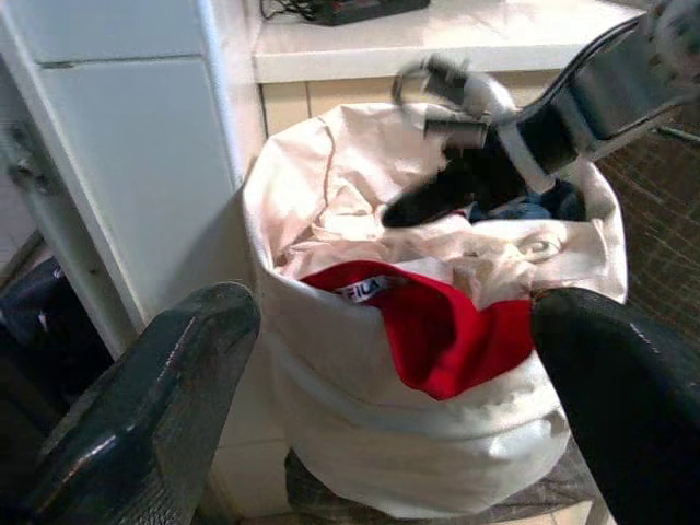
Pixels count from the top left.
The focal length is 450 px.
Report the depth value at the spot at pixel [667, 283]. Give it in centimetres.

51

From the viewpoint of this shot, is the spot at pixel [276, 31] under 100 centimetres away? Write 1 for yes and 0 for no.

1

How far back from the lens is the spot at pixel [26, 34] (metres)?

0.30

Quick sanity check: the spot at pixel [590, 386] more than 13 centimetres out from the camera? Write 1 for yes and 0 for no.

0

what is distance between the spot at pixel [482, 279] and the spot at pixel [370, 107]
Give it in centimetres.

29

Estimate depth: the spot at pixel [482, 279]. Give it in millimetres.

335

